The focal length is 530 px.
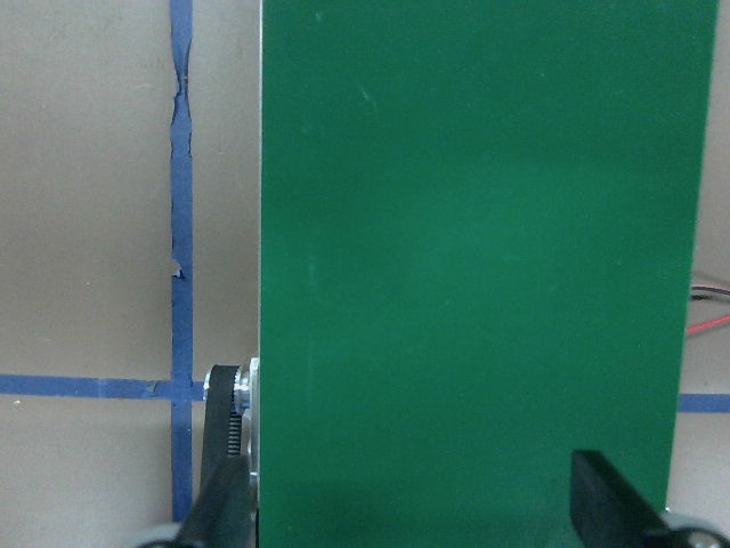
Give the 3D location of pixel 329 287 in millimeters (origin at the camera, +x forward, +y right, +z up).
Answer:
(180, -13, -4)

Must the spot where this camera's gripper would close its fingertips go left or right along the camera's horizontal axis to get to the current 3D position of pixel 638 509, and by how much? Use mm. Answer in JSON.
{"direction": "right", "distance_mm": 46}

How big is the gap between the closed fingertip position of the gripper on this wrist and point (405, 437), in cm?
2.9

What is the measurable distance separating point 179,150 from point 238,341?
0.308ft

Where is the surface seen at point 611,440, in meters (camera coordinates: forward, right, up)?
(0.191, 0.088, -0.060)

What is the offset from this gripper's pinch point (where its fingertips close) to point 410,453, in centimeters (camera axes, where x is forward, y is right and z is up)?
(3.0, 0.4, -0.7)

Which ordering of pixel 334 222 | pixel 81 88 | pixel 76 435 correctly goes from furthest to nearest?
pixel 76 435, pixel 81 88, pixel 334 222

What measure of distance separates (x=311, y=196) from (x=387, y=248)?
31 millimetres

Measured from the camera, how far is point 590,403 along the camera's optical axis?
0.622 ft

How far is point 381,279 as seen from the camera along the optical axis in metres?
0.181

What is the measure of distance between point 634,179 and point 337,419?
0.431 ft

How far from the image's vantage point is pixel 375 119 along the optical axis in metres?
0.174

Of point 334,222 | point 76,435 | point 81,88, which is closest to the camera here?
point 334,222

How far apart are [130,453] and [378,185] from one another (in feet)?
0.623

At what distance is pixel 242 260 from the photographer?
251 mm

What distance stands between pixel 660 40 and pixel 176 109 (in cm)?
19.6

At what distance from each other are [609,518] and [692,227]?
0.109m

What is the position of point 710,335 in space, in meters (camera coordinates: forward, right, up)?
(0.258, 0.167, -0.030)

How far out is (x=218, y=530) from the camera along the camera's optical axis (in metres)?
0.116

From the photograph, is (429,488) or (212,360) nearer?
(429,488)

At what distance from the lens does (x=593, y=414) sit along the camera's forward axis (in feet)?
0.623

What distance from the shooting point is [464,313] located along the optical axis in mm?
184

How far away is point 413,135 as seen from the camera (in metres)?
0.176

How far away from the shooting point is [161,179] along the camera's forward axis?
0.246 m

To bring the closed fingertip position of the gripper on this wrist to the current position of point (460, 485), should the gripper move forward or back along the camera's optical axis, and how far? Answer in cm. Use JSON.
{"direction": "forward", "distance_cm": 3.2}

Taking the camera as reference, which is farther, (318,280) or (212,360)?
(212,360)

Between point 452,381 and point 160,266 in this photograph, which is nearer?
point 452,381
